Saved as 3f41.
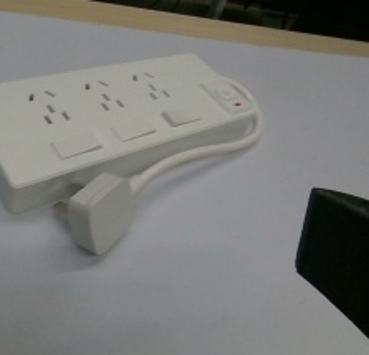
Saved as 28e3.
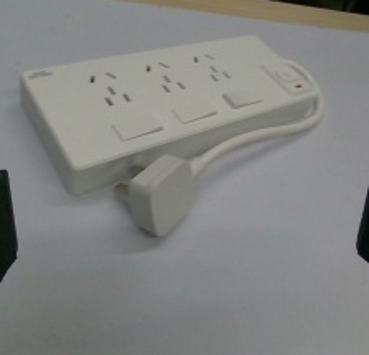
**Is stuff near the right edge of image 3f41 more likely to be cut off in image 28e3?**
yes

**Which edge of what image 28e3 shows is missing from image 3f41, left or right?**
left

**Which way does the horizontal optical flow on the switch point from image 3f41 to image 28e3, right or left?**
right

